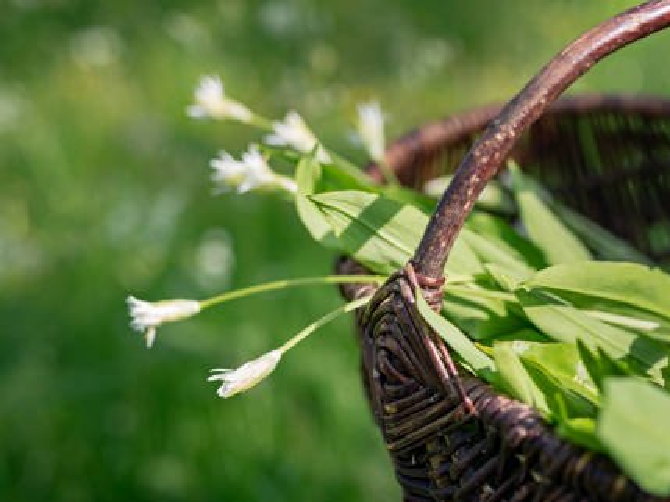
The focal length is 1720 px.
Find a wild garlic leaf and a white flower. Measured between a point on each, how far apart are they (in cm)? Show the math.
Wild garlic leaf: pixel (622, 291), depth: about 73.4 cm
White flower: pixel (249, 172), depth: about 76.3 cm
Difference across the image: about 17.0 cm
Depth difference = 76.3 - 73.4 = 2.9 cm
Straight-line distance = sqrt(difference across the image^2 + depth difference^2) = sqrt(17.0^2 + 2.9^2) = 17.2 cm
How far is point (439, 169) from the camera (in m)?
0.940
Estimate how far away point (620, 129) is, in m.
0.955
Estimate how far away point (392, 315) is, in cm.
66.4
